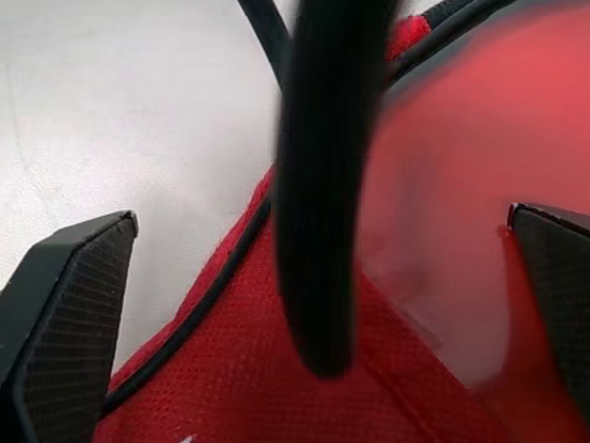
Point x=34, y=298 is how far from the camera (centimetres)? That's 6.7 cm.
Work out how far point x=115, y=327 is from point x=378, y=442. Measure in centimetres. That's roughly 4.2 cm.
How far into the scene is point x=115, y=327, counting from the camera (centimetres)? Somewhere near 8.5 cm.
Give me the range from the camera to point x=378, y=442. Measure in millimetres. About 87 mm.
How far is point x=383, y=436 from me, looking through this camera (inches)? Point x=383, y=436 sits about 3.4 in away.
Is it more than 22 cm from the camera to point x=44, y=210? no
